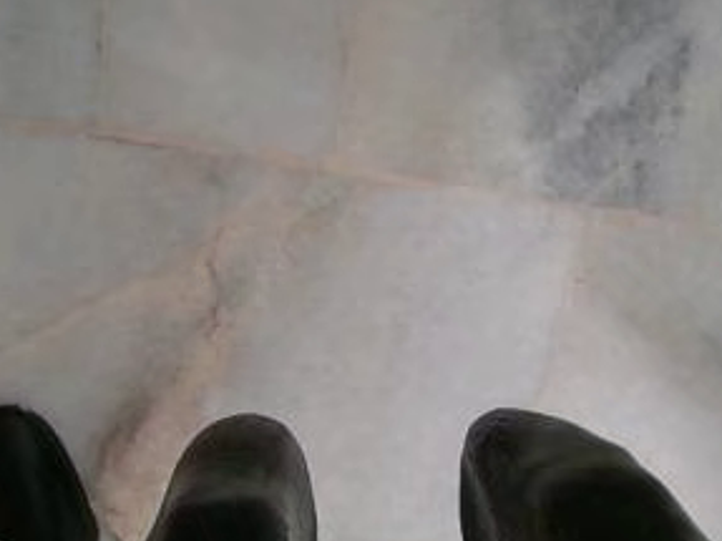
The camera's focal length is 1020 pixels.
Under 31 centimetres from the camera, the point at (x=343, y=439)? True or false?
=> false
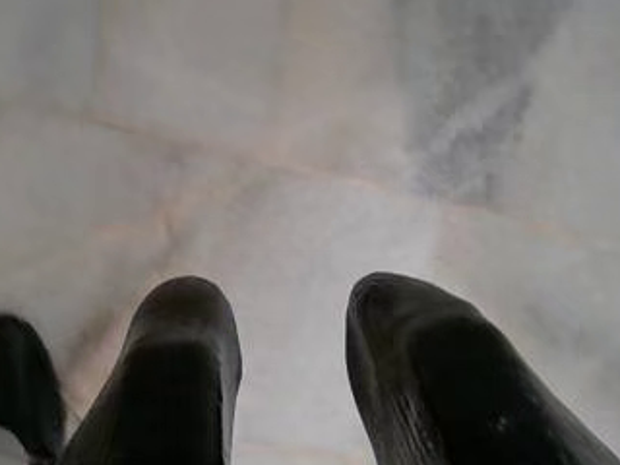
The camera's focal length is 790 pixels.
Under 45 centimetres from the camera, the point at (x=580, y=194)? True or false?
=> false
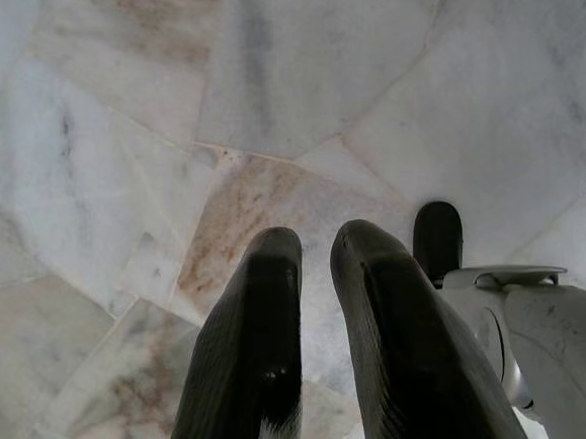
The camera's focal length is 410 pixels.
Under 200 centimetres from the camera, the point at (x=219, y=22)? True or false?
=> true
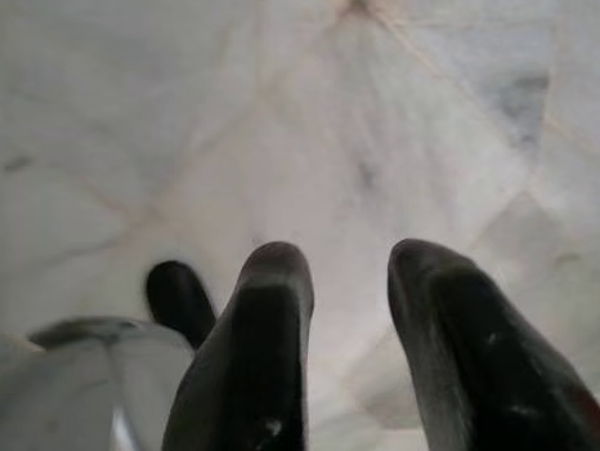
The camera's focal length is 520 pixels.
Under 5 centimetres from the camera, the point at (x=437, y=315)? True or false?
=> false
